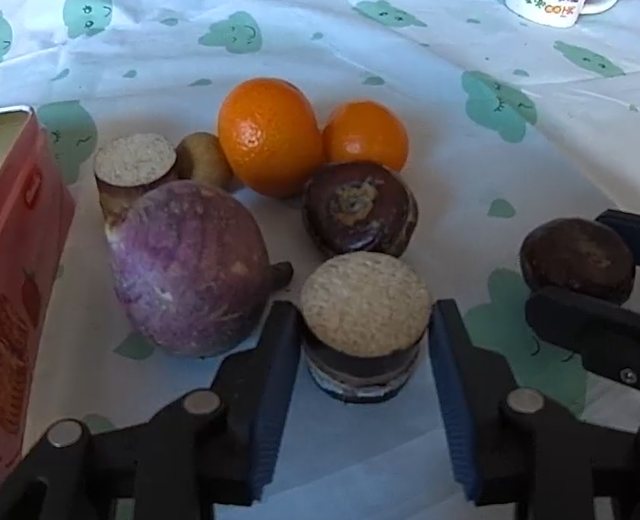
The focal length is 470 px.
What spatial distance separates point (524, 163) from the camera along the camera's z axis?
204mm

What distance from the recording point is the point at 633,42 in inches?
12.51

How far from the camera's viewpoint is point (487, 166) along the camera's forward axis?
20.3 cm

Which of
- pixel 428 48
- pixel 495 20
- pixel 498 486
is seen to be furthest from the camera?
pixel 495 20

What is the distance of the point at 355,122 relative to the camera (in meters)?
0.175

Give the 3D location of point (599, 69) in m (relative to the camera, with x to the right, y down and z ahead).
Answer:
(0.216, -0.143, 0.291)

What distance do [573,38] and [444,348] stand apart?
37.1 cm

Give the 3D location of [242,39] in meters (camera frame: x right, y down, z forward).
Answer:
(-0.056, -0.147, 0.288)

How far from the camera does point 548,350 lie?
14.1 cm

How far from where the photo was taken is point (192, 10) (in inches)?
12.68

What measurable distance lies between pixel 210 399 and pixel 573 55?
36.3 centimetres

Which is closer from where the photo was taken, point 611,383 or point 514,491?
point 514,491

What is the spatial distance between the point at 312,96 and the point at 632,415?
0.700 ft

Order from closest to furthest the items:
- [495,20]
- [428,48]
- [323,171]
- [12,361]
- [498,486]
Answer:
[498,486] → [12,361] → [323,171] → [428,48] → [495,20]

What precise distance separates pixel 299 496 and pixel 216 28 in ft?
0.998

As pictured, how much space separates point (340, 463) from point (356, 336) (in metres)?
0.039

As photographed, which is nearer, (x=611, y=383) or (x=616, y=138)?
(x=611, y=383)

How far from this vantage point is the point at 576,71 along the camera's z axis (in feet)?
0.928

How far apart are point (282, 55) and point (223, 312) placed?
208 mm

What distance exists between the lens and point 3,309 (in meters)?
0.118

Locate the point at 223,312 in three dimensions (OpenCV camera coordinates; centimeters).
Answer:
(-2.4, 1.3, 11.4)

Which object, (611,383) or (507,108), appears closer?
(611,383)

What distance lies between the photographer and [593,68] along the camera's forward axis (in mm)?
291
